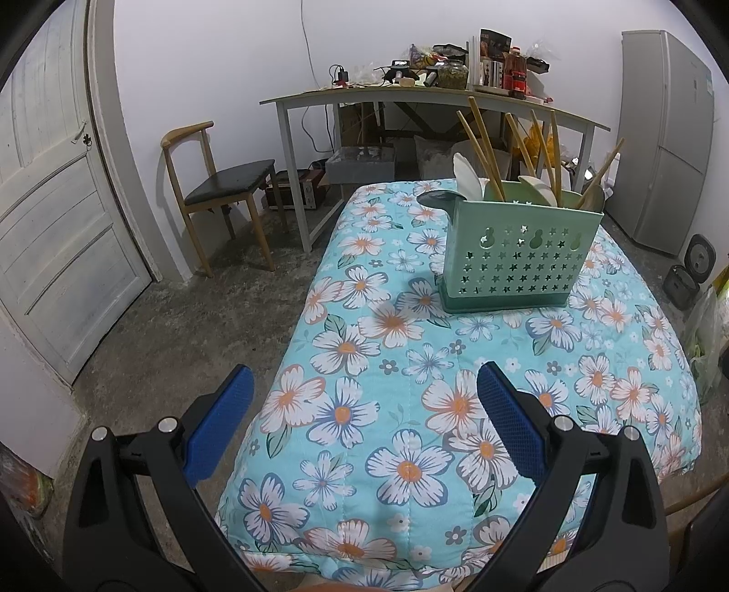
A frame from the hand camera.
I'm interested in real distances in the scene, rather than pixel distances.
straight-line distance point (257,138) to point (184,165):
61 centimetres
camera-to-point (218,486) distance:
56 centimetres
point (223,176) depth value:
113 centimetres
point (394,273)-to-point (257,138) depth gap:
111 centimetres
spatial distance point (394,273) to point (218,486):
75 centimetres
far object point (523,192) vs point (184,165):
point (184,165)
distance from point (523,192) to point (486,237):
9 centimetres
